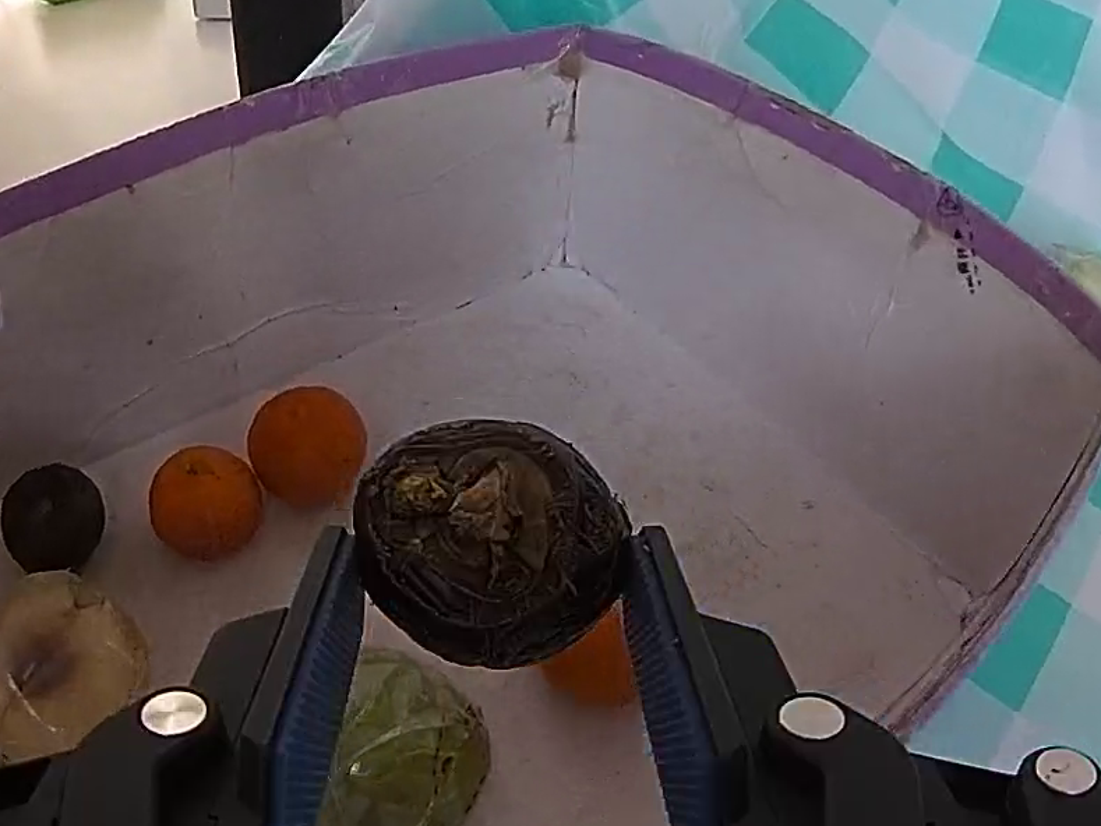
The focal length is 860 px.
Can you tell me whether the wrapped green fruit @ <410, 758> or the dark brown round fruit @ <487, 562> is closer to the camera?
dark brown round fruit
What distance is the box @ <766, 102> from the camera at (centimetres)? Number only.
27.9
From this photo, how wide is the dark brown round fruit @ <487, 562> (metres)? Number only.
0.038
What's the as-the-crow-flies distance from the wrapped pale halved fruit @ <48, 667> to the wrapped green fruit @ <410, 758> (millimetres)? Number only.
104
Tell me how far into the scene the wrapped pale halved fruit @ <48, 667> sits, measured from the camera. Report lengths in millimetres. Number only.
204
